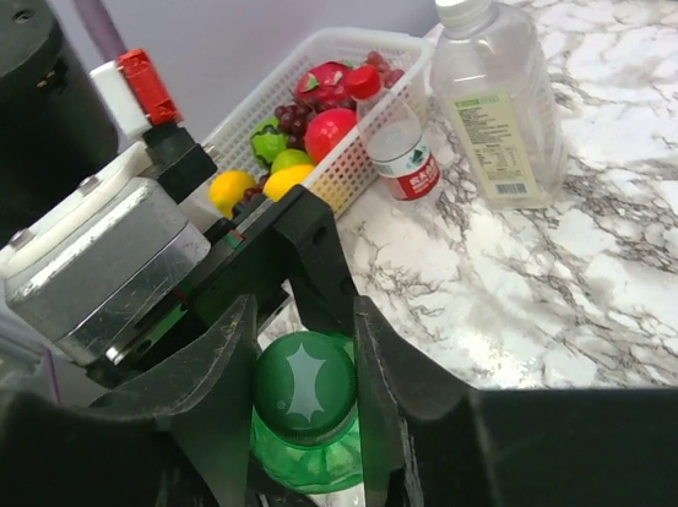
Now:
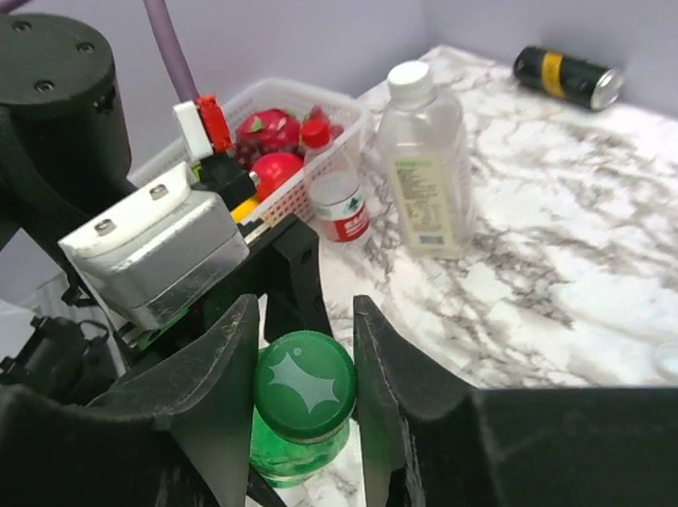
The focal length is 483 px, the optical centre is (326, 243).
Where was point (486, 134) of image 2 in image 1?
[577, 54]
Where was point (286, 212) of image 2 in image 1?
[346, 174]
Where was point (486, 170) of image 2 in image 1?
[578, 98]
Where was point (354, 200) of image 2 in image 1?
[418, 151]
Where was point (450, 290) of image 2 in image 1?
[538, 245]
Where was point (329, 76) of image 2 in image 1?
[390, 17]
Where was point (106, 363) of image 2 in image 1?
hidden
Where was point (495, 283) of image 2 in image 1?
[594, 233]
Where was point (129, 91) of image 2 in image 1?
[180, 66]
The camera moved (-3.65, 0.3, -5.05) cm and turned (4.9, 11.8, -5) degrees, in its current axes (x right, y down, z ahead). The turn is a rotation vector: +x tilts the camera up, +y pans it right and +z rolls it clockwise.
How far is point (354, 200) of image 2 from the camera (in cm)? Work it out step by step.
Same point in image 1: (418, 151)
Lens distortion: small
With the camera's turn undone = (418, 151) rotated by (-4.9, -11.8, 5) degrees = (323, 198)
Disparity in x = 323 - 354 = -31 px
Pixels from centre = 323 - 326 = -3 px
Depth = (focal length * move right - pixels from centre * move ahead) / disparity = (483 * (-3.65) - (-3) * (-5.05)) / (-31) = (-1762.95 - 15.15) / (-31) = -1778.1 / (-31) = 57.4 cm
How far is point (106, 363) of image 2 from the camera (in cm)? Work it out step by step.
Same point in image 1: hidden, so can't triangulate
Estimated depth: about 60.0 cm
